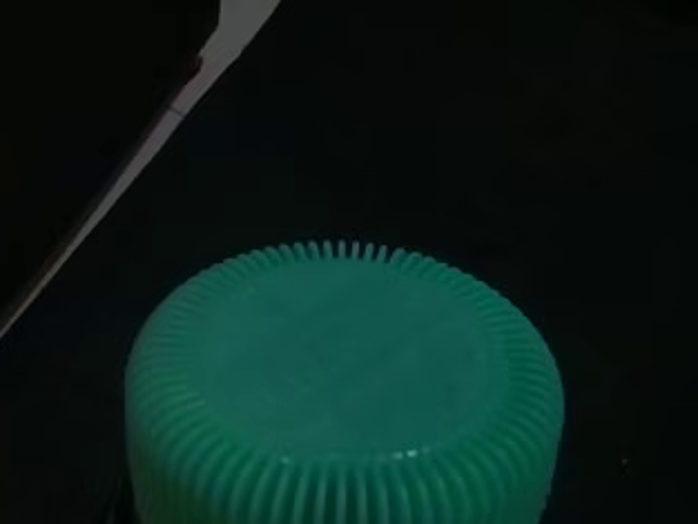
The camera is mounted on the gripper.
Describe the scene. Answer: A green plastic cap with ridges around its edge stands out against a very dark background. A thin pale strip runs diagonally across the upper left. The lighting is dim, so little else can be made out.
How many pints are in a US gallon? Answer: There are 8 US pints in a US gallon.
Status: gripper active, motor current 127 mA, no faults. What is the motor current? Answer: The motor current is 127 mA.
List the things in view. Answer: Ridged green cap, pale diagonal strip, dark background
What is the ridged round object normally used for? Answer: It is normally used to close a bottle or jar.
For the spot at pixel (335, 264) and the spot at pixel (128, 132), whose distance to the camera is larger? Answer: The spot at pixel (128, 132)
